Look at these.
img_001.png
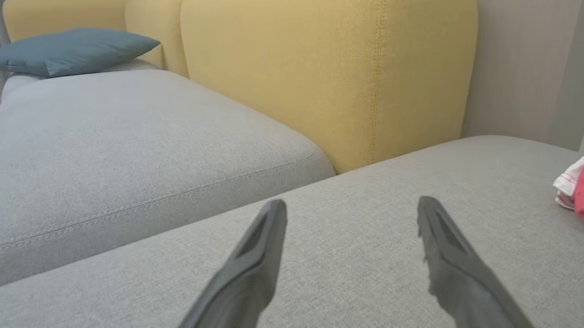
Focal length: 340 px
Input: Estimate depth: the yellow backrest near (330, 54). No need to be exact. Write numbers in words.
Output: Sixty-three centimetres.
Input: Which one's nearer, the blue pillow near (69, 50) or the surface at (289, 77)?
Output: The surface at (289, 77).
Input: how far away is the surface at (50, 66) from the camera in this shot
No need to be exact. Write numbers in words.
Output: One hundred thirty-two centimetres.
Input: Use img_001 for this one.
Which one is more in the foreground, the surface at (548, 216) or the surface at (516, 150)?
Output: The surface at (548, 216).
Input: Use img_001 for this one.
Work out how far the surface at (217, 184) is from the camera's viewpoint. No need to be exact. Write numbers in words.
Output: Fifty-three centimetres.
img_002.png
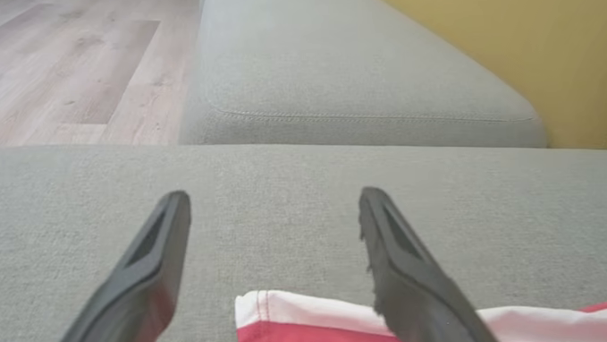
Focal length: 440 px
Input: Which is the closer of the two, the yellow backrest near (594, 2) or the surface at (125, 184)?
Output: The surface at (125, 184).
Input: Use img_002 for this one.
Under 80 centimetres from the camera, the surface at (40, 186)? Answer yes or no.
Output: Yes.
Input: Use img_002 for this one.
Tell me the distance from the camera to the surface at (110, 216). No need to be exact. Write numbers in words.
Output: Thirty-two centimetres.
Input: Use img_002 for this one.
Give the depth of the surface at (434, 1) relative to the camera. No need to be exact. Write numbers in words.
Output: One hundred fifteen centimetres.
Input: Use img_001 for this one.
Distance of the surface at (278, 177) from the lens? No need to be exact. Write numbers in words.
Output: Fifty-seven centimetres.
